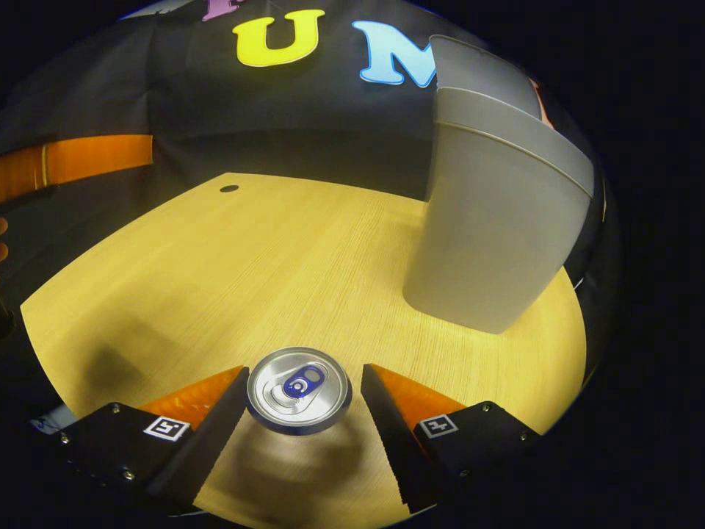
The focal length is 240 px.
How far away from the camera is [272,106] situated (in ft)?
1.555

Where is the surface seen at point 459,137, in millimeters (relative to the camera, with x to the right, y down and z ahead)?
(98, -121, 157)

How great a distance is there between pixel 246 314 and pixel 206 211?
34.1cm

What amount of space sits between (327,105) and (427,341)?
619 mm

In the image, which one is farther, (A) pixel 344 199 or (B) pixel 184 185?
(B) pixel 184 185

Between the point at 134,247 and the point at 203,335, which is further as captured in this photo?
the point at 134,247

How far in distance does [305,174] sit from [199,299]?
1.670ft

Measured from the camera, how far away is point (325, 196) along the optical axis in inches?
20.88

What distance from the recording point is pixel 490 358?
245 mm

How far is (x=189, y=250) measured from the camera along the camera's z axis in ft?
1.102

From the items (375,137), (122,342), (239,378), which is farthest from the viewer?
(375,137)

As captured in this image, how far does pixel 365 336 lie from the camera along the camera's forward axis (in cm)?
25.9

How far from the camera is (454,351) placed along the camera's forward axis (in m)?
0.252

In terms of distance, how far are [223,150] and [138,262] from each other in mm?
500

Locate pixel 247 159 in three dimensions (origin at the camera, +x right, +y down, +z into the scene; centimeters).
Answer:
(-30.9, -37.7, 60.0)

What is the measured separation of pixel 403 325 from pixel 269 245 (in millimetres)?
253

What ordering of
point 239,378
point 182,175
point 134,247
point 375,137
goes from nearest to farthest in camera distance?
point 239,378
point 134,247
point 375,137
point 182,175

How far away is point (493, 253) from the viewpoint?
21.0cm

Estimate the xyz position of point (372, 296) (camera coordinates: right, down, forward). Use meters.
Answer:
(0.028, 0.048, 0.311)

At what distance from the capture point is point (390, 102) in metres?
0.440

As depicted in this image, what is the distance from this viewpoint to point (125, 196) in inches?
20.14

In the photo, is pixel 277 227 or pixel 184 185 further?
pixel 184 185
